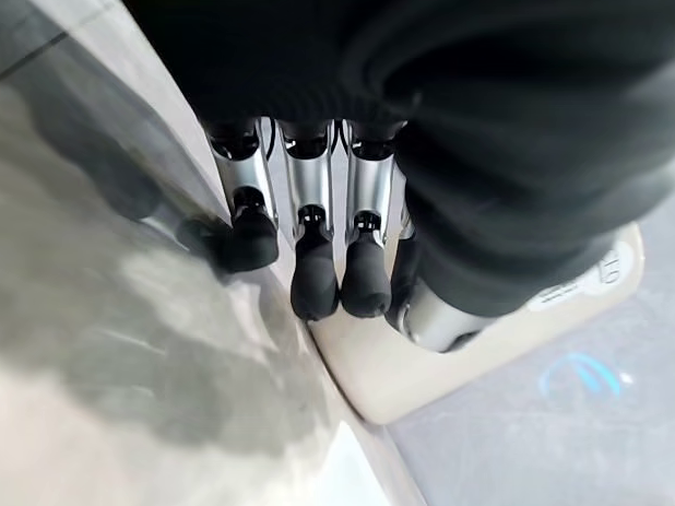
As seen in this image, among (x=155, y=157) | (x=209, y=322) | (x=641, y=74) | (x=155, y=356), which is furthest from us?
(x=155, y=157)

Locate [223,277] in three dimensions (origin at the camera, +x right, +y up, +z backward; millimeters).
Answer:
(-37, -8, -111)

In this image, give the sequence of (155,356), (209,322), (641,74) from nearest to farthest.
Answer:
(641,74)
(155,356)
(209,322)

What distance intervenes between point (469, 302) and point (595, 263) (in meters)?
0.027

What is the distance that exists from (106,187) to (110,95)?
0.045 meters

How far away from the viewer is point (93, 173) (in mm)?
77

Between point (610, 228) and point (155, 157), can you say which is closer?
point (610, 228)

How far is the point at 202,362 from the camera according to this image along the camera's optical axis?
2.96 inches

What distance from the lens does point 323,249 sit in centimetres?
13.3

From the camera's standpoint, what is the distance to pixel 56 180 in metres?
0.065

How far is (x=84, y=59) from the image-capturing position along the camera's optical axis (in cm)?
10.2

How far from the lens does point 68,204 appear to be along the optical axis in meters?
0.065

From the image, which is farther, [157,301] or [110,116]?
[110,116]

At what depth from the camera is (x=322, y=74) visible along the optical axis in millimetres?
63

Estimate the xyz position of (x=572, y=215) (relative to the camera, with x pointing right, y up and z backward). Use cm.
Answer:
(3.8, 0.6, -5.4)

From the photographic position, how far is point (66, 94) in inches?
3.29

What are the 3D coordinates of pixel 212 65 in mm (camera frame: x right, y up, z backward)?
(-24, 36, -67)

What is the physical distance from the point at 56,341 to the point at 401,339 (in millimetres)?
116

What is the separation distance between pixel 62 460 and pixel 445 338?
0.300 ft

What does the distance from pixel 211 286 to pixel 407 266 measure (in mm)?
61

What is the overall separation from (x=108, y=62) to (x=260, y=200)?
6.5cm

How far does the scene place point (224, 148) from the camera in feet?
0.385
